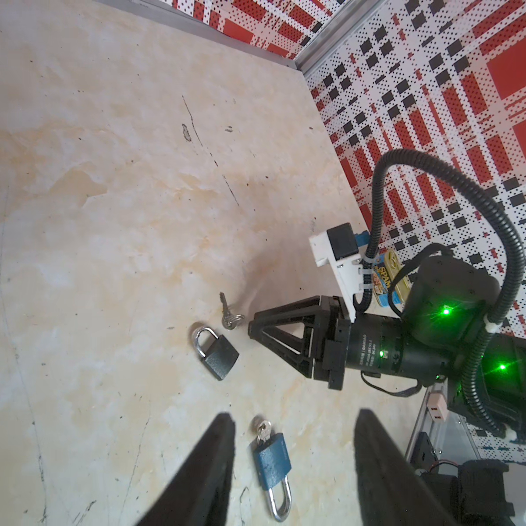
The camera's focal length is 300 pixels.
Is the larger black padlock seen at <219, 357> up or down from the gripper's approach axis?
down
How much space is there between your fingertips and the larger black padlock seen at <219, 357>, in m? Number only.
0.216
